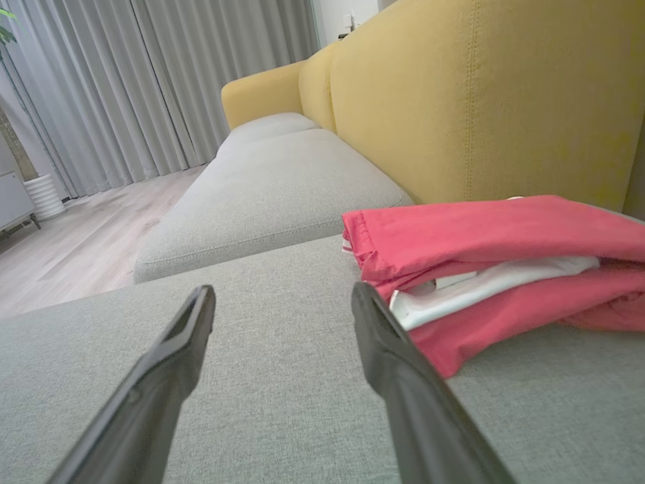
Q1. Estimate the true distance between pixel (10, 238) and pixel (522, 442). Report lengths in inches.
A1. 134.8

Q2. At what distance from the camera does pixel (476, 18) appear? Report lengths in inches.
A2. 19.7

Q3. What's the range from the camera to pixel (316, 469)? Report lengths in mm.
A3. 167

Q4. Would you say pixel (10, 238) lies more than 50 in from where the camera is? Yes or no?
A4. yes

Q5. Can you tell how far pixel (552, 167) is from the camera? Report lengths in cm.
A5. 57.1

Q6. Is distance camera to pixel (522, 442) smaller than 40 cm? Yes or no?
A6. yes

